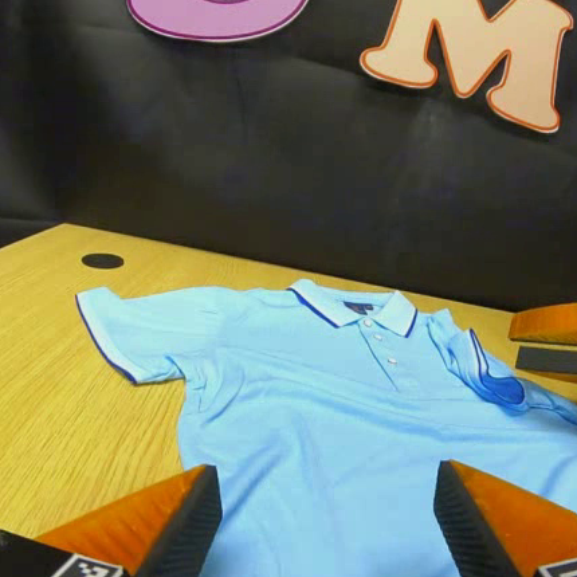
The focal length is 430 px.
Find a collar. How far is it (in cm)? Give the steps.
Pixel: (396, 313)
Edges: (300, 299), (416, 316)
Span in pixels = sqrt((416 - 300)^2 + (316 - 299)^2) = 117 px
True span: about 14.8 cm
Depth = focal length * true span / span in pixels = 430 * 14.8 / 117 = 54.4 cm
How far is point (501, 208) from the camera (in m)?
0.609
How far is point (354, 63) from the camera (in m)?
0.509
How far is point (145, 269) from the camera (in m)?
0.482
